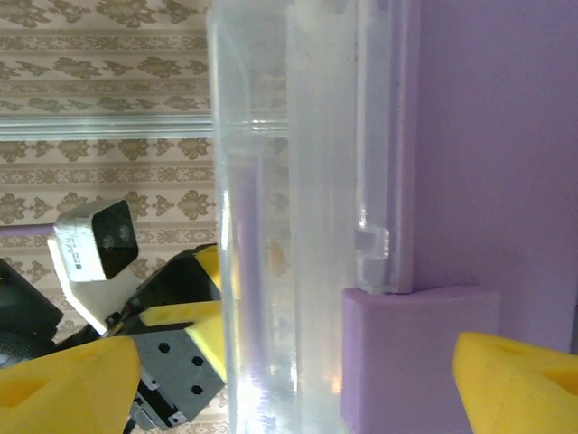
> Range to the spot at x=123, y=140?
79.9 cm
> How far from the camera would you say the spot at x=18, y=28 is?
47.0 cm
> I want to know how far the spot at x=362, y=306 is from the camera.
10.8 cm
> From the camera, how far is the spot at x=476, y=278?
12.2 cm
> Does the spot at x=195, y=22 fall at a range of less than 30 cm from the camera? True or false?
false
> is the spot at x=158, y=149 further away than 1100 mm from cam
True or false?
false
